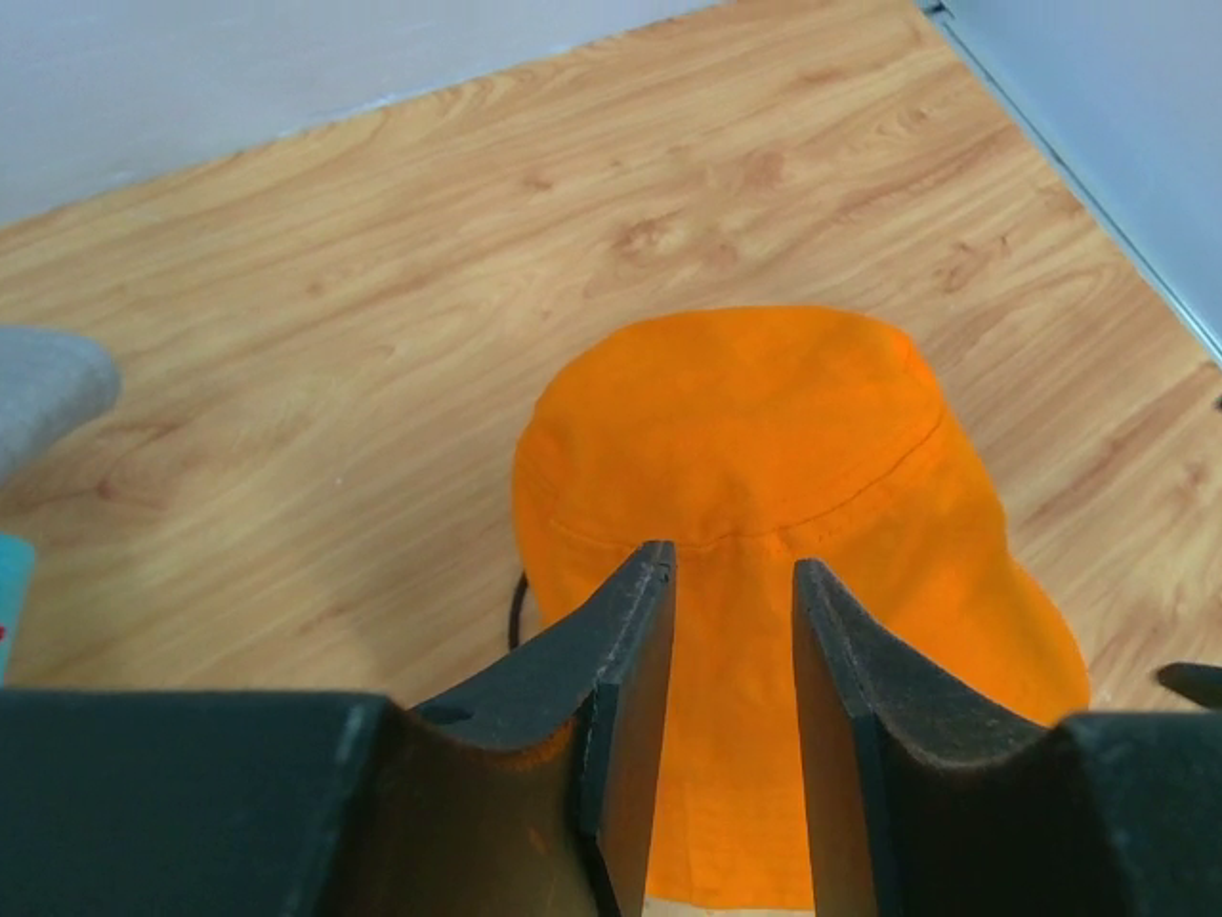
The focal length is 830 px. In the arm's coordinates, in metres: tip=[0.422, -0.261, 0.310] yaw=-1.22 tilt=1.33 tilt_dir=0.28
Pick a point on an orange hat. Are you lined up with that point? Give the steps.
Orange hat: at (747, 434)
Going straight down, the gripper lands at: (569, 749)
Gap right in the image ≈ 0.017 m
Gap up in the image ≈ 0.056 m
Image right, in the arm's axes = (cos(yaw), sin(yaw)) = (cos(-1.22), sin(-1.22)) = (0.344, -0.939)
Image up, in the arm's axes = (-sin(yaw), cos(yaw)) = (0.939, 0.344)
Move = gap right · image right + gap up · image up = 0.017 · (0.344, -0.939) + 0.056 · (0.939, 0.344) = (0.058, 0.003) m
New position = tip + move = (0.422, -0.261) + (0.058, 0.003) = (0.480, -0.258) m
Distance to move = √(0.058² + 0.003²) = 0.058 m
Lined up (within 0.02 m)? 0.058 ≥ 0.02, so no
